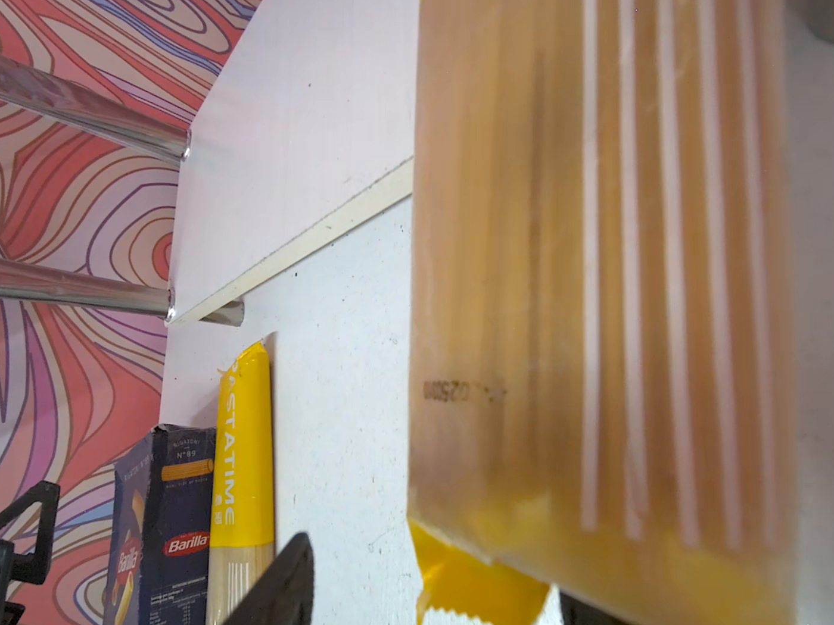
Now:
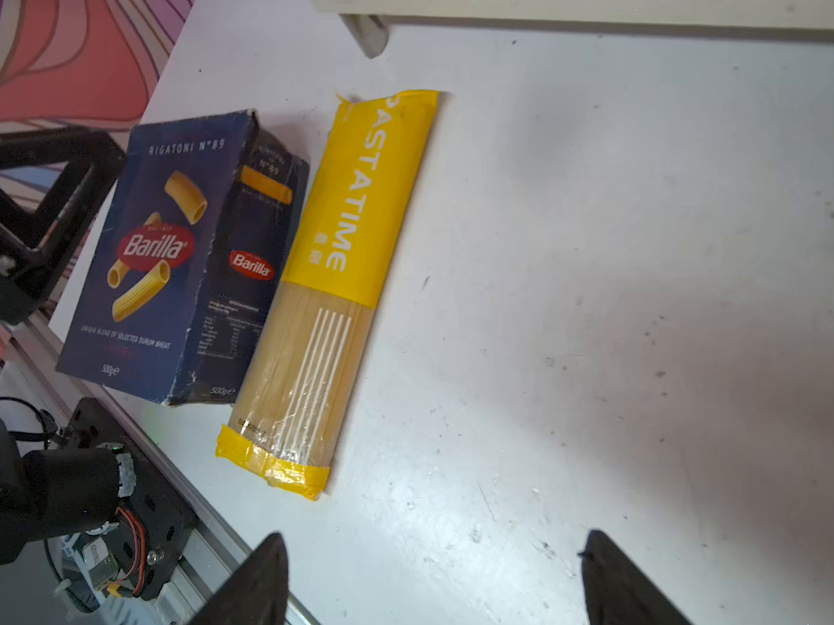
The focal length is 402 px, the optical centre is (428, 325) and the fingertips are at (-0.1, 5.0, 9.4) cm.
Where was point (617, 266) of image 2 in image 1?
[385, 433]
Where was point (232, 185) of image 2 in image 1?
[149, 492]
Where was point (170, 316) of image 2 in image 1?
[132, 623]
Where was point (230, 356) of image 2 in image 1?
out of view
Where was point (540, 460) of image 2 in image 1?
out of view
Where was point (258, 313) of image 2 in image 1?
[205, 581]
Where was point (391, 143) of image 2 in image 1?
[240, 399]
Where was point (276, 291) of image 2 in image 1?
[209, 557]
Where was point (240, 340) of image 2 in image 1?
[193, 615]
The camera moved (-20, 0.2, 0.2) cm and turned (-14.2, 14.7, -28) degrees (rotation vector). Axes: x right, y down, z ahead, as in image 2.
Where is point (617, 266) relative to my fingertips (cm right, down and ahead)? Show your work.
Match in image 1: (385, 433)
Lens distortion: small
With the camera's turn undone = (385, 433) rotated by (14.2, -14.7, 28) degrees = (257, 279)
Parallax in x = 257 - 617 = -360 px
Pixels from centre = 257 - 428 = -171 px
Depth = (focal length · move right - pixels from centre · move ahead) / parallax = (402 · (-20) - (-171) · 0.2) / (-360) = (-8040 - (-34.2)) / (-360) = -8005.8 / (-360) = 22.2 cm
Right of the camera ≈ 10.5 cm
Down from the camera ≈ -3.1 cm
From the fingertips = (right, down, depth) - fingertips = (10.5, -3.1, 22.2) - (-0.1, 5.0, 9.4) = (10.6, -8.1, 12.8) cm
Would closing now pinch that exact spot? no
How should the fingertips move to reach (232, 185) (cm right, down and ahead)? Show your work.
Match in image 1: (149, 492)
Lens distortion: small
With the camera's turn undone = (149, 492) rotated by (14.2, -14.7, 28) degrees = (-62, 207)
Parallax in x = -62 - 232 = -294 px
Pixels from centre = -62 - 428 = -490 px
Depth = (focal length · move right - pixels from centre · move ahead) / parallax = (402 · (-20) - (-490) · 0.2) / (-294) = (-8040 - (-98)) / (-294) = -7942 / (-294) = 27.0 cm
Right of the camera ≈ -13.2 cm
Down from the camera ≈ -8.9 cm
From the fingertips = (right, down, depth) - fingertips = (-13.2, -8.9, 27.0) - (-0.1, 5.0, 9.4) = (-13.1, -13.9, 17.6) cm
Would closing now pinch that exact spot? no
